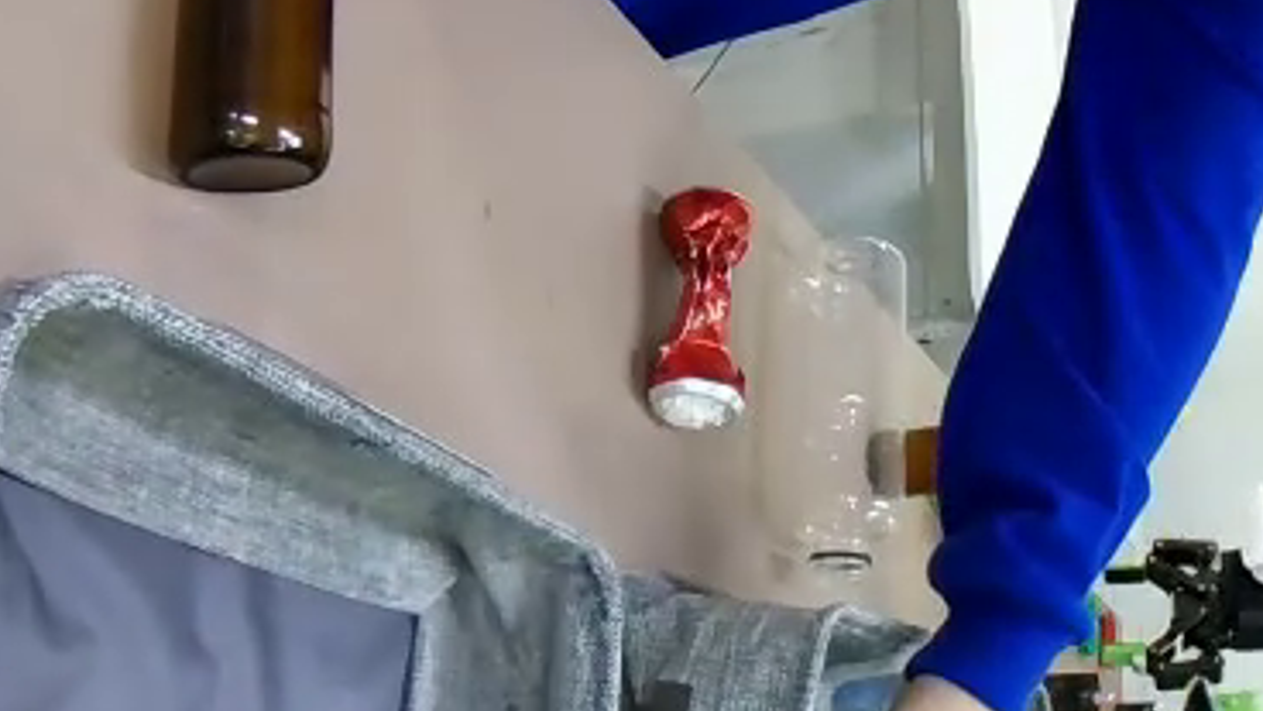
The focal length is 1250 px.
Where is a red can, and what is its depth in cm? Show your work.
Position in the image: (701, 303)
Edge pixels: (693, 431), (702, 190)
Size in the image = sqrt((702 - 693)^2 + (431 - 190)^2) = 241 px
Physical size: about 13.0 cm
Distance = focal length * physical size / size in the image = 1250 * 13.0 / 241 = 67.4 cm
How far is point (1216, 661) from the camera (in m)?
0.999
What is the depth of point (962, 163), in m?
1.495
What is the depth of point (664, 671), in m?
0.554
